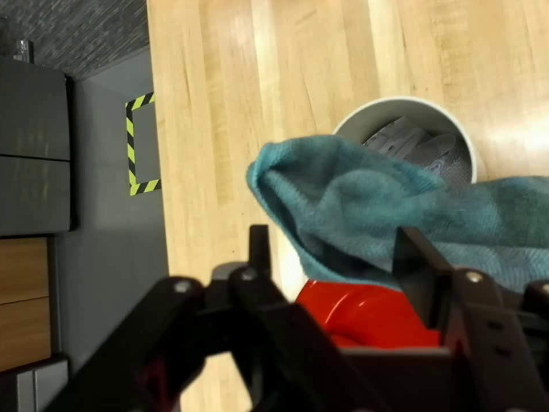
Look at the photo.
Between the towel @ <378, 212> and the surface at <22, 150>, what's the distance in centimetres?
242.2 cm
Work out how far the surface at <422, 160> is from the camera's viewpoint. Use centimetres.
33.9 cm
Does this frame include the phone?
No
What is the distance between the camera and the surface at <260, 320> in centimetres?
9.6 cm
